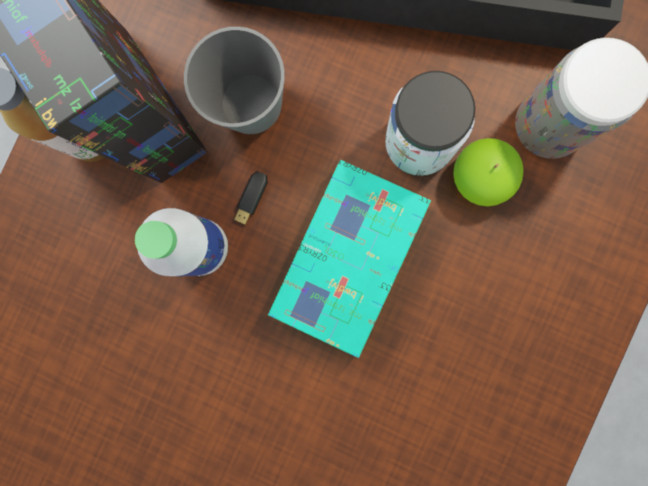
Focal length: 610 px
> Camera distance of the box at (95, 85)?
about 39.3 cm
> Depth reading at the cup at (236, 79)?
about 61.8 cm
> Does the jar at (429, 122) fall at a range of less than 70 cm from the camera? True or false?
true
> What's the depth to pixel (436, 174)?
about 60.6 cm
